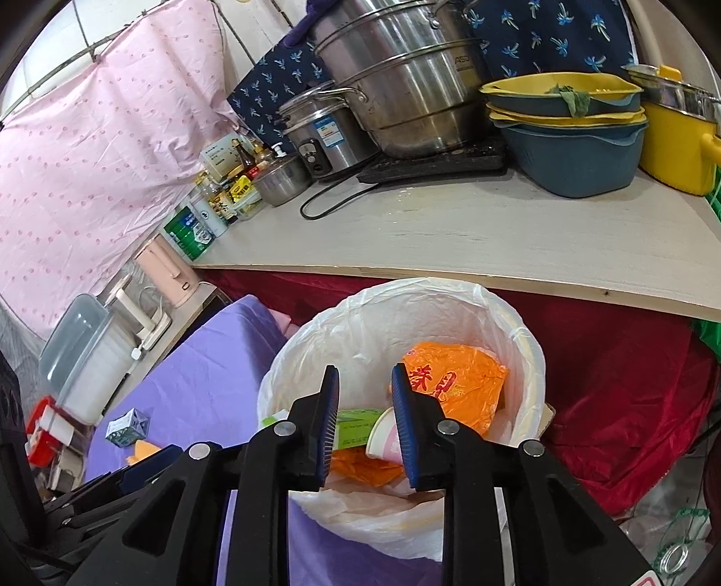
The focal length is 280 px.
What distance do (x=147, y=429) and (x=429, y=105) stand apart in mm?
729

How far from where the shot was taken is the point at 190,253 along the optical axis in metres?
0.918

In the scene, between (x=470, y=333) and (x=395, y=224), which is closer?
(x=470, y=333)

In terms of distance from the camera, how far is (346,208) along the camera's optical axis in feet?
1.722

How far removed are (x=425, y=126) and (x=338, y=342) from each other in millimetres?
348

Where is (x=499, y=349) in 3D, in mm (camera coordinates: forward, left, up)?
(237, -129, -52)

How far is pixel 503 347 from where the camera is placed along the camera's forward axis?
0.226 metres

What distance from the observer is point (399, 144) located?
0.432 meters

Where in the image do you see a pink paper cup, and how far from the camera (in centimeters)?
(386, 441), 25.7 centimeters

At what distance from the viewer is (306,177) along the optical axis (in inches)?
31.33

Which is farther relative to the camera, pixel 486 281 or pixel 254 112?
pixel 254 112

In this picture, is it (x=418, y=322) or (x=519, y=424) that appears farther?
(x=418, y=322)

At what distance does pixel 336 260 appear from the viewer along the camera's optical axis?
15.45 inches

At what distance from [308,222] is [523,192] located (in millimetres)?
413

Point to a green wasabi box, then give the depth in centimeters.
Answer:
[357, 427], 26.7 centimeters

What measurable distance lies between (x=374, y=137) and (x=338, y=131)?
187mm

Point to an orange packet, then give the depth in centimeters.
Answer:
[454,386], 25.7 centimeters

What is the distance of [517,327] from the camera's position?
204 mm

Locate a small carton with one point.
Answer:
(127, 425)

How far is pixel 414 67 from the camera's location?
0.309m

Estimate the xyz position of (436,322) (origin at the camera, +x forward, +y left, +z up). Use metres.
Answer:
(0.314, -0.087, -0.034)

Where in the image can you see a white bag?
(513, 312)
